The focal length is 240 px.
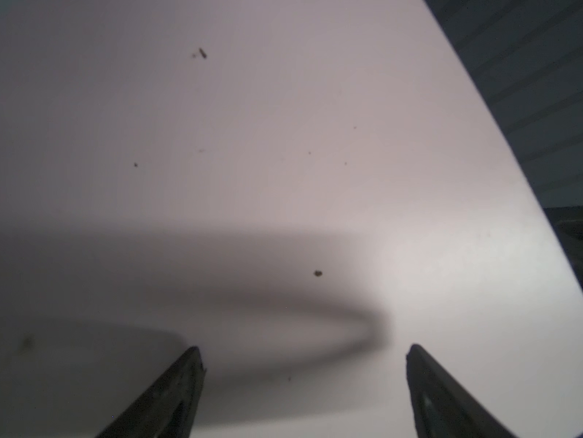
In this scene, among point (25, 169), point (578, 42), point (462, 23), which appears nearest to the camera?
point (25, 169)

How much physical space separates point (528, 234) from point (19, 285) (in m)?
0.210

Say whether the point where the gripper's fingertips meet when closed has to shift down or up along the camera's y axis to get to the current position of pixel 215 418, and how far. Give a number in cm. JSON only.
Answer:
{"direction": "down", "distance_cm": 2.7}

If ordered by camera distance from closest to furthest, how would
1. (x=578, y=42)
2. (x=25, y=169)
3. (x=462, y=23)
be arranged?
1. (x=25, y=169)
2. (x=578, y=42)
3. (x=462, y=23)

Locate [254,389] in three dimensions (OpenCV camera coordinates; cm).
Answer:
(-1.6, 6.9, 10.8)

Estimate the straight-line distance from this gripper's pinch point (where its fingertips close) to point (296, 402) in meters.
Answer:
0.031

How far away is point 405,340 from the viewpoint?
4.42 inches

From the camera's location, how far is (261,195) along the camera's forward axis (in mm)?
101

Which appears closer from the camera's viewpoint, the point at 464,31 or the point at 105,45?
the point at 105,45

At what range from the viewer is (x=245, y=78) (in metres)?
0.098

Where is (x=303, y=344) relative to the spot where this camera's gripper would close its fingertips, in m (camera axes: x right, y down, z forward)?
(0.002, 0.001, 0.015)

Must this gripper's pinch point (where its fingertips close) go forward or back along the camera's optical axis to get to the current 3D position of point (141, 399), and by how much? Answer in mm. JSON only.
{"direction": "back", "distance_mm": 24}

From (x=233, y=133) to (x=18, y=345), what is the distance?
10.8cm

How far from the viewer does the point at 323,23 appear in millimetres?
100

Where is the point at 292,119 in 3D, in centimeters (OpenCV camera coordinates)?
(0.1, -3.8, 10.0)

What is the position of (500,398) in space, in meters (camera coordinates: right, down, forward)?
(0.104, 0.083, 0.117)

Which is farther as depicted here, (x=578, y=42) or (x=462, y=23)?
(x=462, y=23)

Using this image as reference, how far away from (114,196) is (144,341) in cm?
5.5

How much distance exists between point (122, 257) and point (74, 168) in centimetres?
3.5

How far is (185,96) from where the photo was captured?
0.319ft

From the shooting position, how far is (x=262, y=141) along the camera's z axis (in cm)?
10.0

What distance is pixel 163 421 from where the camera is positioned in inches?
2.80

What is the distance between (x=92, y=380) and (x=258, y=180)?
9.7 cm

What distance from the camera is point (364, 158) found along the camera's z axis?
103 mm

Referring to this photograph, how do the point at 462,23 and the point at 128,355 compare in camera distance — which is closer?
the point at 128,355

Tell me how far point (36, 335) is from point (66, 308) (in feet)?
0.043

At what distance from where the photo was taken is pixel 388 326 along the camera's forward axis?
0.364 ft
